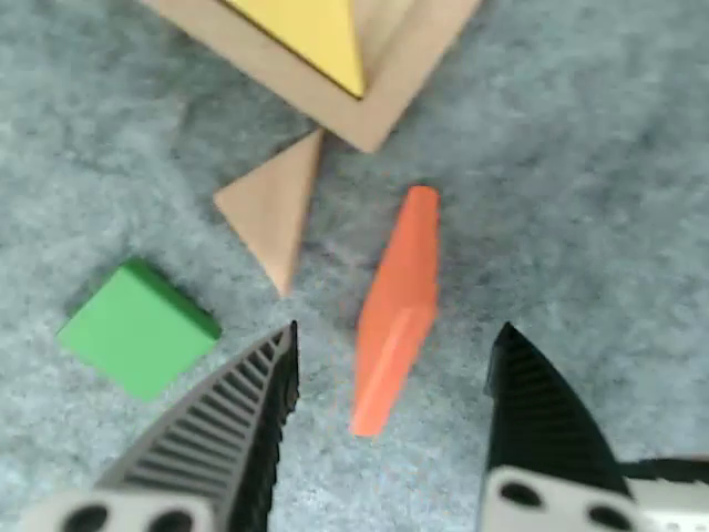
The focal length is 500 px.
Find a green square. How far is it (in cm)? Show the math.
Location: (139, 329)
Edge pixels: (94, 295), (184, 370)
Apparent size = sqrt((184 - 94)**2 + (370 - 295)**2) = 117 px
Real size ~ 3.5 cm
Depth = focal length * real size / apparent size = 500 * 3.5 / 117 = 15.0 cm
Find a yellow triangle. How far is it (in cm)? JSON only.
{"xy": [316, 28], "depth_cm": 11.0}
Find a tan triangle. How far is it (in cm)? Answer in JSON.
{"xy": [264, 204], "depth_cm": 13.2}
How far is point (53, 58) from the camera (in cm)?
12.3
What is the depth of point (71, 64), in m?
0.123
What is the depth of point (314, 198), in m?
0.135
